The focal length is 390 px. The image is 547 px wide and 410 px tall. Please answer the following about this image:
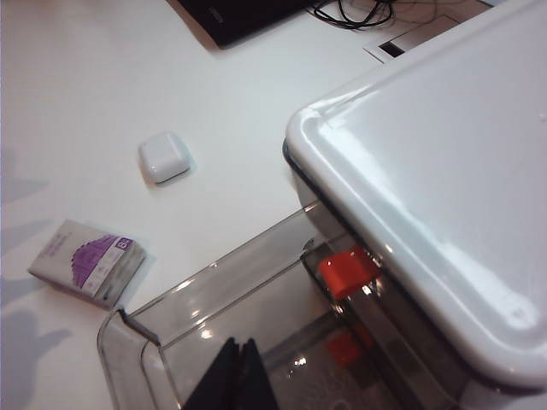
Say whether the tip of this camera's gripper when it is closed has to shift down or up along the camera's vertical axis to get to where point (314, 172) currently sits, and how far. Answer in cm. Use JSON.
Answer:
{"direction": "up", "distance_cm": 5.0}

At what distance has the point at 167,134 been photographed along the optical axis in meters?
0.400

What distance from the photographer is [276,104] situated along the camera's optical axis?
0.428m

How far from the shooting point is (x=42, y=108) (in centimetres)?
50.5

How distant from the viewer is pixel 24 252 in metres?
0.370

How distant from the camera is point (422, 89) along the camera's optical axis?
6.75 inches

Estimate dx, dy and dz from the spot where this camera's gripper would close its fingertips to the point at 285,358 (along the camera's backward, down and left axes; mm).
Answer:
(-175, 70, -14)

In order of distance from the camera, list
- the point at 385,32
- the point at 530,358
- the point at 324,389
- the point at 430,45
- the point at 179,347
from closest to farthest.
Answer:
the point at 530,358 → the point at 430,45 → the point at 324,389 → the point at 179,347 → the point at 385,32

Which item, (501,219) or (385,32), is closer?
(501,219)

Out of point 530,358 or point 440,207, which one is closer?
point 530,358

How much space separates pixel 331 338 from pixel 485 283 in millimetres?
172

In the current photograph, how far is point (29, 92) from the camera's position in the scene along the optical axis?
534 millimetres

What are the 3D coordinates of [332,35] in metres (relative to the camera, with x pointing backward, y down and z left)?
(-0.484, -0.209, -0.068)

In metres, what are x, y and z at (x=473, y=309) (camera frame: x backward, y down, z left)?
(-0.115, 0.031, -0.057)

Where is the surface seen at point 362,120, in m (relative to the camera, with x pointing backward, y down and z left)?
(-0.167, -0.036, -0.036)

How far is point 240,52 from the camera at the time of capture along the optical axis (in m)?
0.499

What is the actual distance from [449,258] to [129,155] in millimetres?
375

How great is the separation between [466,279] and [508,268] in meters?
0.013

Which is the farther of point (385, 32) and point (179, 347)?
point (385, 32)

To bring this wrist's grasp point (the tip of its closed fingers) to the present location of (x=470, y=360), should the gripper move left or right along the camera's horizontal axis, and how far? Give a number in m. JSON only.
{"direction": "right", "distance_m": 0.063}

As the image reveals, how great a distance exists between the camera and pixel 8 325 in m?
0.326

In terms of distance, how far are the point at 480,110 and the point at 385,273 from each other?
0.081 m

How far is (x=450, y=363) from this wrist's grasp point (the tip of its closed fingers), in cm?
6.7

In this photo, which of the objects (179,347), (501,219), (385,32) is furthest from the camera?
(385,32)

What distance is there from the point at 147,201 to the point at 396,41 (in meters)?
0.332

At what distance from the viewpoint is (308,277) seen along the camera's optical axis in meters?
0.303

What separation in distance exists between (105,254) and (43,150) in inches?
8.75
